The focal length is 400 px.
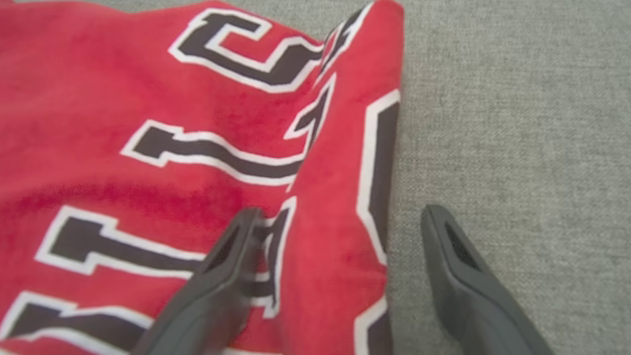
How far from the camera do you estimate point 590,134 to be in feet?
0.338

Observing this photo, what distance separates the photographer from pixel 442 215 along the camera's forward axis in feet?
0.312

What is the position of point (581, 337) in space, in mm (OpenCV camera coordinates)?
(57, 34, 77)

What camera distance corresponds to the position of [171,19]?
12.9 centimetres

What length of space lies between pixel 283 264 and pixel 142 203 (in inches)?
1.63

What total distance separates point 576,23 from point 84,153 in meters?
0.159

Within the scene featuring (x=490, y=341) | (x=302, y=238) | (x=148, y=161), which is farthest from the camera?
(x=148, y=161)

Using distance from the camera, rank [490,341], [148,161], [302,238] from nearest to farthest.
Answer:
[490,341], [302,238], [148,161]

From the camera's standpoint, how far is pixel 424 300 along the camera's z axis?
0.292 feet

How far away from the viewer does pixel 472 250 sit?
8.6cm

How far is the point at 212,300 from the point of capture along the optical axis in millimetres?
81

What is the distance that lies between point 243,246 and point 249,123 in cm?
4.3

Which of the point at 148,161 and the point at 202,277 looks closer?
the point at 202,277

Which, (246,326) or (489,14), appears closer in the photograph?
(246,326)

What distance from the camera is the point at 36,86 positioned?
0.414 feet

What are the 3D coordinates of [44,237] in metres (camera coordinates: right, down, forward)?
(-0.062, 0.014, 0.096)

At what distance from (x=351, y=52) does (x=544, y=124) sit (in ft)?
0.192

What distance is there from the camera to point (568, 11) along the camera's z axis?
0.136m

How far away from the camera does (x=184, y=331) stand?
7.3 cm

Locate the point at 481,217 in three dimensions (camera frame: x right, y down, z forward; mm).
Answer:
(42, 10, 97)

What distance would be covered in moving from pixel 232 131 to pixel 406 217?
5.6 cm
